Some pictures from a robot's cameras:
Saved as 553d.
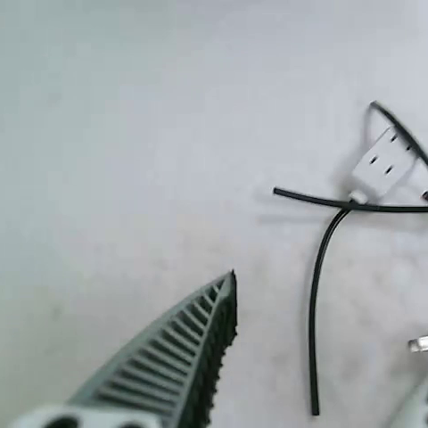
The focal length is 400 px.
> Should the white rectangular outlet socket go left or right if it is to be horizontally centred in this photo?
left
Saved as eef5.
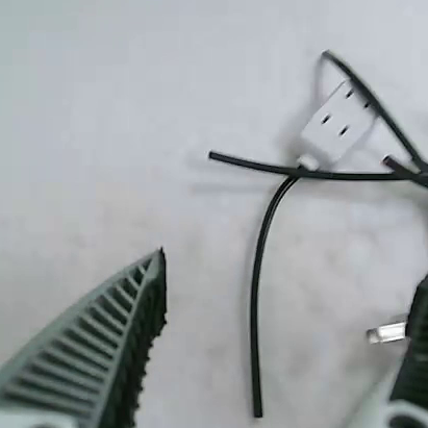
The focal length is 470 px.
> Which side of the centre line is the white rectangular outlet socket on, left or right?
right
